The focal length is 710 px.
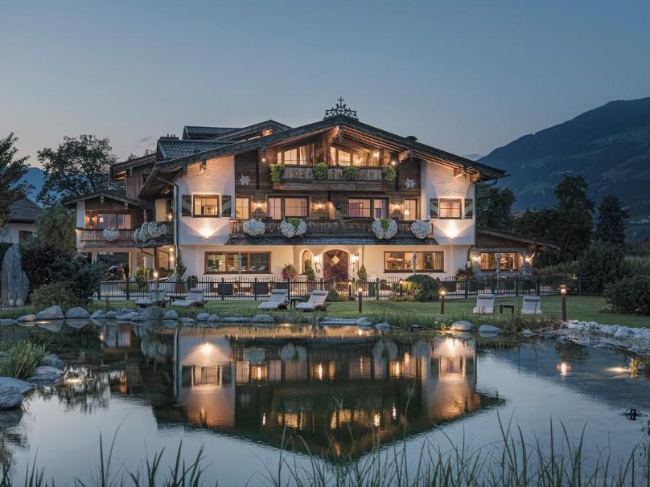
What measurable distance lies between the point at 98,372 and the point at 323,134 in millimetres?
25359

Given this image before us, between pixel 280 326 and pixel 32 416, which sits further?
pixel 280 326

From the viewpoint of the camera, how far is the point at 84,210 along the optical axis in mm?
44559

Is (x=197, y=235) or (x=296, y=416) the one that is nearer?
(x=296, y=416)

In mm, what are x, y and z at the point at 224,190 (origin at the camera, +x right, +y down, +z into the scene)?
(-5122, -2676, 36114)

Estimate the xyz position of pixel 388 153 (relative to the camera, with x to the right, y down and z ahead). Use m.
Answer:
(3.44, -4.92, 38.32)

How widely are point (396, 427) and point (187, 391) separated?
4336 mm

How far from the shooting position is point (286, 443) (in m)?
8.66

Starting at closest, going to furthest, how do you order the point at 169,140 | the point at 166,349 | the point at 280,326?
the point at 166,349 → the point at 280,326 → the point at 169,140

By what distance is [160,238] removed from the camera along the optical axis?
37.9 m

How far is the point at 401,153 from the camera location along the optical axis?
125ft

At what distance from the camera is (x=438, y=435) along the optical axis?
29.6 feet

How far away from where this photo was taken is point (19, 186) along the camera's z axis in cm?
3141

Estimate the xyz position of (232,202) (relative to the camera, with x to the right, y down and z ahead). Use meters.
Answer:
(-4.72, -2.11, 36.15)

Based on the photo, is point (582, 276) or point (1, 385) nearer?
point (1, 385)

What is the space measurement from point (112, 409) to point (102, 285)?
86.5 ft

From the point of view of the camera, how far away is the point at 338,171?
3697 centimetres

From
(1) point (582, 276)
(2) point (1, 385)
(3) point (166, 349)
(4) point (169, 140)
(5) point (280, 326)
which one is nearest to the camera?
(2) point (1, 385)

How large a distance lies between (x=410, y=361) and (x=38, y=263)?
17.8 m

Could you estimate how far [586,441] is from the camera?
846 centimetres

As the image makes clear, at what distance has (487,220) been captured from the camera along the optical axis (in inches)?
2298

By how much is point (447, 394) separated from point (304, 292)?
2157cm

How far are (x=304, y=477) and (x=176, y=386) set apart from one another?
602 centimetres
